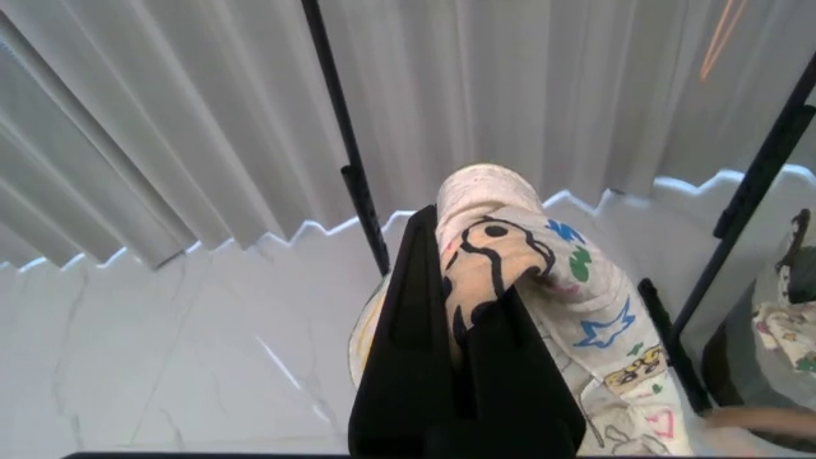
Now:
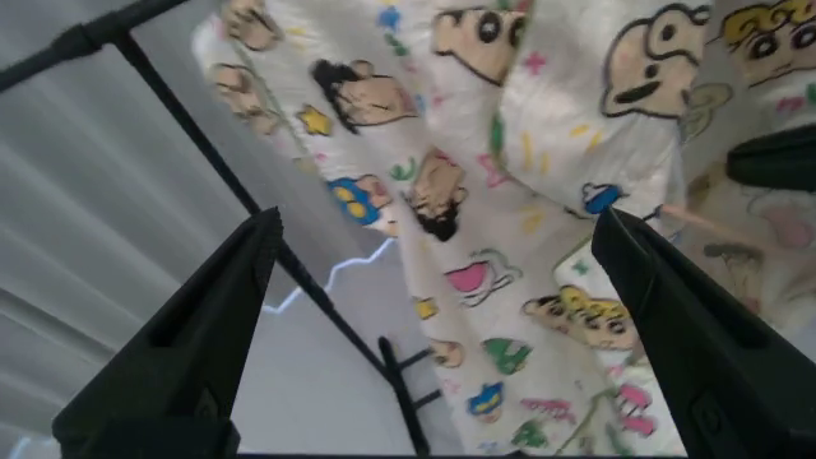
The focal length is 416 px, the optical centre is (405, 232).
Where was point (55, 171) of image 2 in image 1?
[173, 26]
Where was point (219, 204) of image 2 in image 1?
[312, 112]
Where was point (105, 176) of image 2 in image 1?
[216, 46]
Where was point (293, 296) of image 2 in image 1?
[348, 223]
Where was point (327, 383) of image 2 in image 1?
[351, 320]
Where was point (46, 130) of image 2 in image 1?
out of view
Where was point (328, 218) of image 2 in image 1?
[410, 164]
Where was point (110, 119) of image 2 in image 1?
out of view
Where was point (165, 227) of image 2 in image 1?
[254, 116]
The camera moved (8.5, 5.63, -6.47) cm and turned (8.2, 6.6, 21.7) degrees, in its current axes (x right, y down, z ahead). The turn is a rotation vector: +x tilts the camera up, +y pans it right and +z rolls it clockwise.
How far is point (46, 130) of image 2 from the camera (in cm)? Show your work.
Same point in image 1: out of view, so can't triangulate
Depth by eye ≈ 105.3 cm
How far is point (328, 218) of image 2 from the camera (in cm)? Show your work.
Same point in image 1: (410, 164)
Lens distortion: small
Without the rotation = (410, 164) rotated by (-8.2, -6.6, -21.7) degrees = (349, 234)
Shift in x = 349 − 328 = 21 px
Pixels from centre = 349 − 405 = -56 px
Depth = (focal length × move right − pixels from centre × move ahead) / shift = (416 × 8.5 − (-56) × (-6.47)) / 21 = (3536 − 362.32) / 21 = 3173.68 / 21 = 151.1 cm
